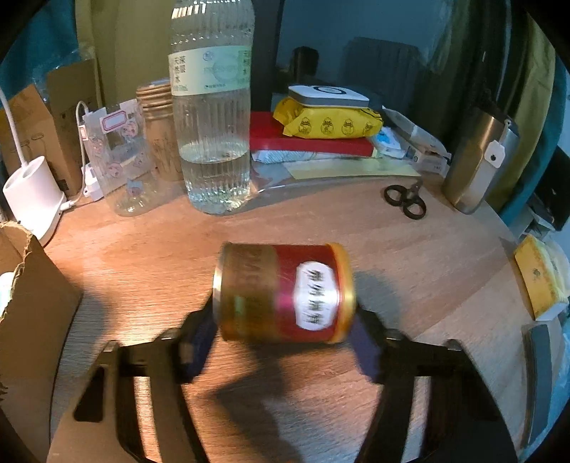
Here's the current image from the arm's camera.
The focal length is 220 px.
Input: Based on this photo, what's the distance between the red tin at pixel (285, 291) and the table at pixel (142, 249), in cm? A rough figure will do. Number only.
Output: 14
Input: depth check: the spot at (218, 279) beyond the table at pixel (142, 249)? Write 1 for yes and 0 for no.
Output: 0
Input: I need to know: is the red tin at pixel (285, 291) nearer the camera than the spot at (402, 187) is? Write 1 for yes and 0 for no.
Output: 1
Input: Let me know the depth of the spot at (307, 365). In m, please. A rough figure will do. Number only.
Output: 0.11
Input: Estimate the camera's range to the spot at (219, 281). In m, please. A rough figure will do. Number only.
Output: 0.09
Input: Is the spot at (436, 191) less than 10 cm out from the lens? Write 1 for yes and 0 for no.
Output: 0
